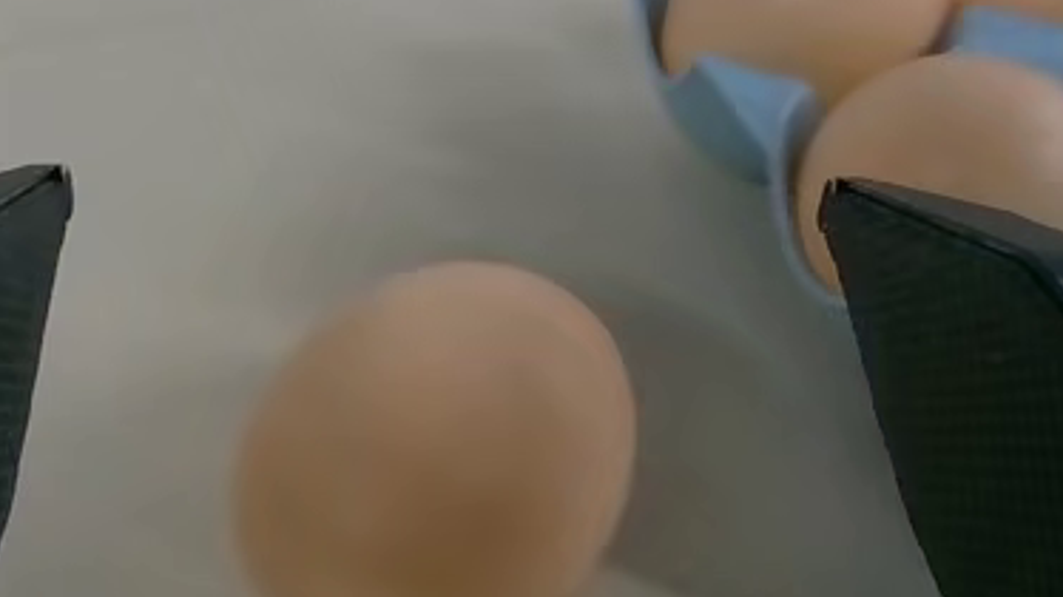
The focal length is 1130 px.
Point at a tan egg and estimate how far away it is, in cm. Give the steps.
Position in the image: (433, 476)
Opposite edges: (293, 361), (584, 580)
Size in pixels = √((584 - 293)² + (580 - 361)²) = 364 px
True size ≈ 3.8 cm
Depth = focal length · true size / size in pixels = 1130 · 3.8 / 364 = 11.8 cm
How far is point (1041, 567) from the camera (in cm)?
7.1
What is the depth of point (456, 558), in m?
0.11
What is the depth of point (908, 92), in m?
0.15
